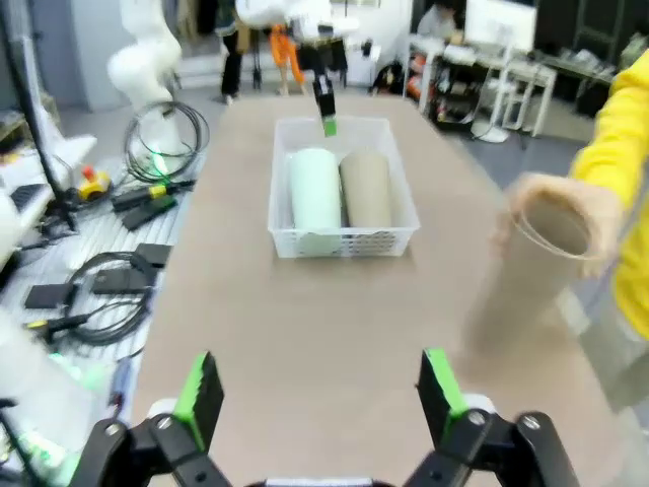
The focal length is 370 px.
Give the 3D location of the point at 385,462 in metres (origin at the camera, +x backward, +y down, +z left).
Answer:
(-0.336, 0.212, -0.061)

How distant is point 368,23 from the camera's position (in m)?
3.637

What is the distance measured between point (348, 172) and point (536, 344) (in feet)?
1.256

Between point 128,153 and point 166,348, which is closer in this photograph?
point 166,348

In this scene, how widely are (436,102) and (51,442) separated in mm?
3304

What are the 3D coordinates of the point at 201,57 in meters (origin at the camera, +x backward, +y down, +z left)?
(-3.666, -2.299, 1.448)

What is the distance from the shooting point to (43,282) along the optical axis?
0.684 meters

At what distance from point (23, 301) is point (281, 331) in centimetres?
65.7

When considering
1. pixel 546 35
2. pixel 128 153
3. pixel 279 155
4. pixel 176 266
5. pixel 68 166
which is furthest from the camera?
pixel 546 35

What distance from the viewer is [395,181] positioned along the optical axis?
0.585m

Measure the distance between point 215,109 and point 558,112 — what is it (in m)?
4.206

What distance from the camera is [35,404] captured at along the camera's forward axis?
13.93 inches

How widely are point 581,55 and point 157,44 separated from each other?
510.1 centimetres

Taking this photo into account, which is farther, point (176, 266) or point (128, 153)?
point (128, 153)

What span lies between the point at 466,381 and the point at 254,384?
0.253 meters

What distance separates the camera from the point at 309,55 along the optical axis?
1.860 feet

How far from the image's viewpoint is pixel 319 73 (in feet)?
1.911

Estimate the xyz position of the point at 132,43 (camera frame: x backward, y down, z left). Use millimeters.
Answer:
(-3419, -2523, 2300)

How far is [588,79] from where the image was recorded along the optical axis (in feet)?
12.349

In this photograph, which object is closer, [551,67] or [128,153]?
[128,153]

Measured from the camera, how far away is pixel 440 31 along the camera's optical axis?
10.589ft

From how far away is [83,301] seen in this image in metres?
0.657

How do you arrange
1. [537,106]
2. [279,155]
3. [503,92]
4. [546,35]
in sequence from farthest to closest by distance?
[546,35]
[537,106]
[503,92]
[279,155]
